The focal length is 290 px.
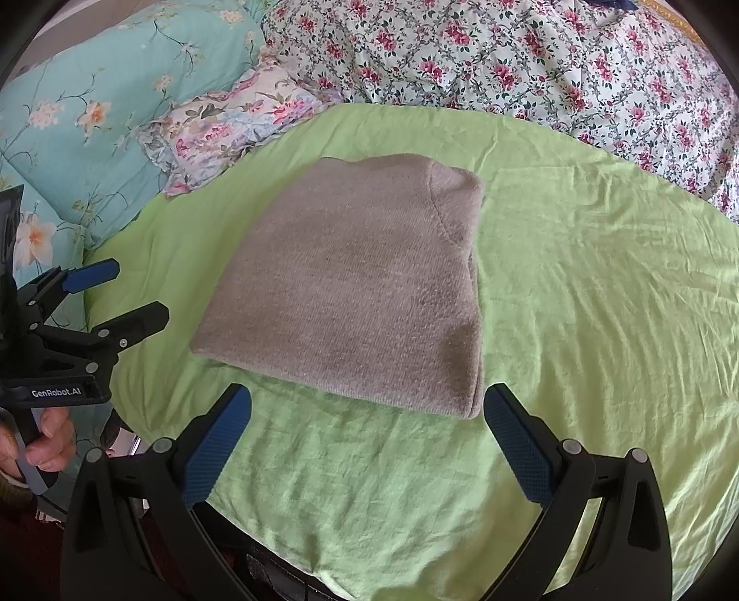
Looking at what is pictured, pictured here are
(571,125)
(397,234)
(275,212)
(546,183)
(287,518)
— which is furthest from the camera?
(571,125)

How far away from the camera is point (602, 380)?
167 millimetres

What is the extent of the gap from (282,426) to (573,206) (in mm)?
431

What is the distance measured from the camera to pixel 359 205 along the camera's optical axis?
25.7cm

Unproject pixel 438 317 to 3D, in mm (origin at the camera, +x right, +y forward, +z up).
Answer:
(50, 194, -9)

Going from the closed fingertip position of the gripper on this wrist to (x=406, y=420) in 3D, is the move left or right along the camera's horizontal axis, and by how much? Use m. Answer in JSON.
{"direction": "right", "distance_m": 0.027}

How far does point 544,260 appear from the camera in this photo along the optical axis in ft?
0.849

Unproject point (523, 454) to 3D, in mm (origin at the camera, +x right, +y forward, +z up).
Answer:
(50, 72, -48)

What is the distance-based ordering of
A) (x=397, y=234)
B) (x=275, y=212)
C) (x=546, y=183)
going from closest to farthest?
(x=397, y=234) < (x=275, y=212) < (x=546, y=183)

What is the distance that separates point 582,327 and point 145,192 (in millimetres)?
770

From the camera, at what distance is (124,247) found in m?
0.384

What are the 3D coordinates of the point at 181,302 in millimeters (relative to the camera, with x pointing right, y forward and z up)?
(-222, 291, 4)

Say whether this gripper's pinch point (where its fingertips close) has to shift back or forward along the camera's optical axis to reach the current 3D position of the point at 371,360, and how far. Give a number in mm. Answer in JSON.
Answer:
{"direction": "forward", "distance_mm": 54}

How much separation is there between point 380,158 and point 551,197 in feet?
0.794

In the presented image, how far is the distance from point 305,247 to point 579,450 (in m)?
0.225

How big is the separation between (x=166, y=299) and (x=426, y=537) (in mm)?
372

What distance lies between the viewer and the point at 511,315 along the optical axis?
8.96 inches

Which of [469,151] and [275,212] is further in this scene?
[469,151]

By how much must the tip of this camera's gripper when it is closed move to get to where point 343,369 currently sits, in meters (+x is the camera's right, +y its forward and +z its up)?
(-0.016, 0.054, -0.006)

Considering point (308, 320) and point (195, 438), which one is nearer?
point (195, 438)

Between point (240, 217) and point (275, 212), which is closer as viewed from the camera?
point (275, 212)

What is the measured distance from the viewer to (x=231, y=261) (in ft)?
0.791

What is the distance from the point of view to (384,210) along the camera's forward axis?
0.252m

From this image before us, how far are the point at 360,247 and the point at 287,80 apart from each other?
1.976 ft

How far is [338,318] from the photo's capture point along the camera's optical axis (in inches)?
7.99

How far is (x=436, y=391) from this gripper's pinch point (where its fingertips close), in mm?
60

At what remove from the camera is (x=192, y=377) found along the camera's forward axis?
23.1 cm
